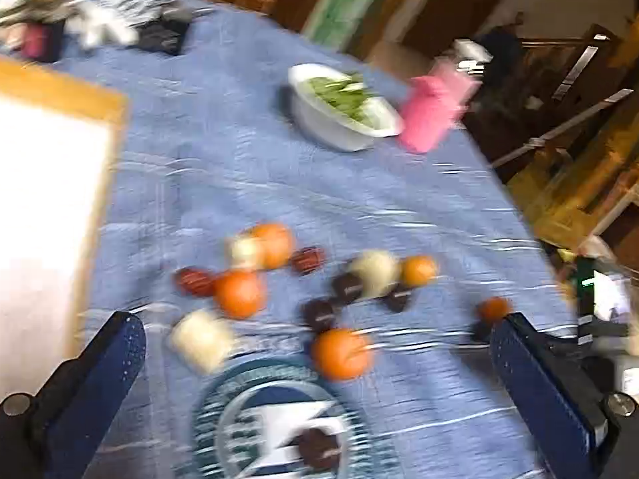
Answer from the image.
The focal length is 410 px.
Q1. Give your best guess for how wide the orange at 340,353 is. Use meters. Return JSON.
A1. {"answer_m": 0.039}

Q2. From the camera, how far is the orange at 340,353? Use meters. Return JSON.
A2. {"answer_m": 0.250}

